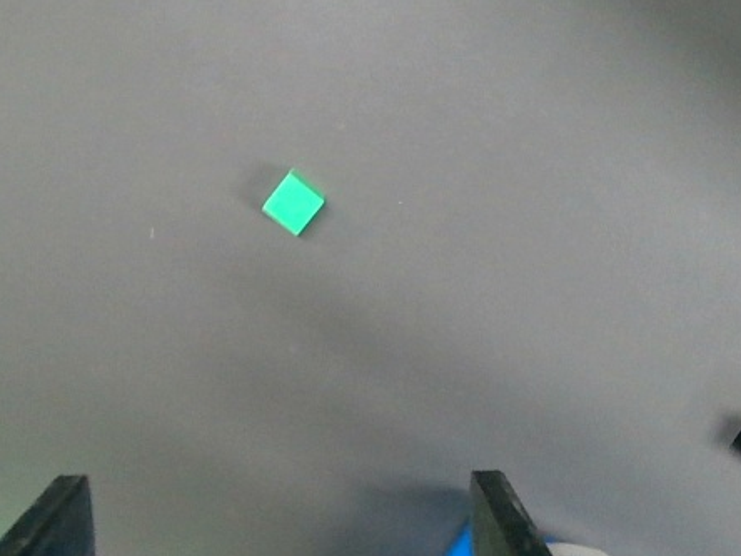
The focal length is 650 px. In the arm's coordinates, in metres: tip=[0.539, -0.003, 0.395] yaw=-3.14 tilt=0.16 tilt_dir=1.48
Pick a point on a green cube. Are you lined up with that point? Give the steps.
Green cube: pixel (294, 204)
Going straight down, the gripper lands at: (318, 227)
Error right in the image ≈ -0.018 m
Error up in the image ≈ 0.022 m
Image right, in the arm's axes = (cos(yaw), sin(yaw)) = (cos(-3.14), sin(-3.14)) = (-1.000, -0.002)
Image up, in the arm's axes = (-sin(yaw), cos(yaw)) = (0.002, -1.000)
Move = error right * image right + error up * image up = -0.018 * (-1.000, -0.002) + 0.022 * (0.002, -1.000) = (0.018, -0.022) m
Goal = tip + move = (0.539, -0.003) + (0.018, -0.022) = (0.557, -0.025) m
Length of the move = sqrt(0.018^2 + (-0.022)^2) = 0.028 m
Lined up (within 0.02 m)? 0.028 >= 0.02, so no
